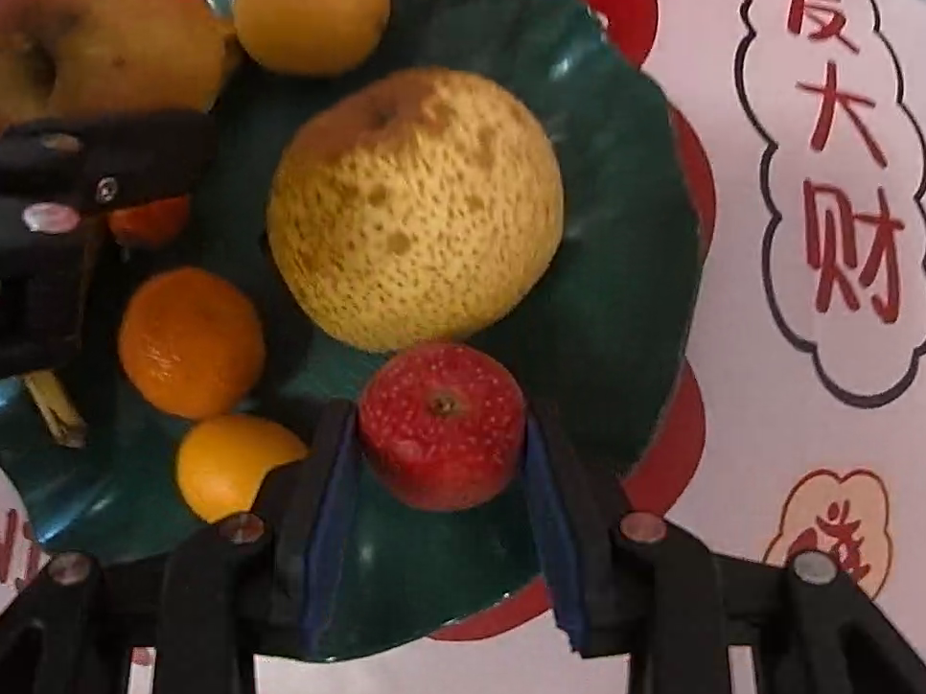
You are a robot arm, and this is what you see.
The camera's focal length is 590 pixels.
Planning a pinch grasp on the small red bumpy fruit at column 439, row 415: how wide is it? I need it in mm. 32
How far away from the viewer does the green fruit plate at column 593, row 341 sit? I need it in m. 0.138
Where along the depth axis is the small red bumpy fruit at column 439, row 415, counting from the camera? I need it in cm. 10.7
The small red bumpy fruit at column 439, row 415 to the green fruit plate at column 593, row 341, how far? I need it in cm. 5.0
